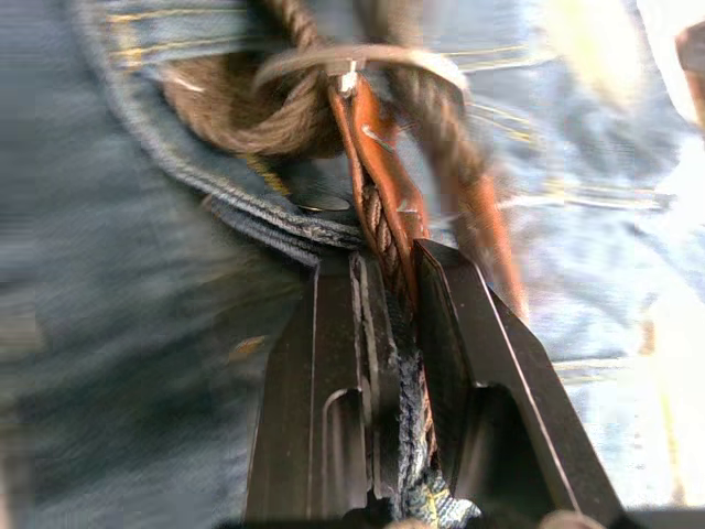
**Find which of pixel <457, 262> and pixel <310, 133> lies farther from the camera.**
pixel <310, 133>

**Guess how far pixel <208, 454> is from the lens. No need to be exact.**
9 centimetres

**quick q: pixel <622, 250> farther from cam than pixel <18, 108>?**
yes

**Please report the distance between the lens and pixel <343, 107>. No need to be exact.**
10 centimetres

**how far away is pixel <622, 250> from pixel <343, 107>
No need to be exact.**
19 centimetres

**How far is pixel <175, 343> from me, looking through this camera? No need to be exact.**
9 centimetres

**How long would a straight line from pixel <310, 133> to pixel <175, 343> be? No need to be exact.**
6 centimetres

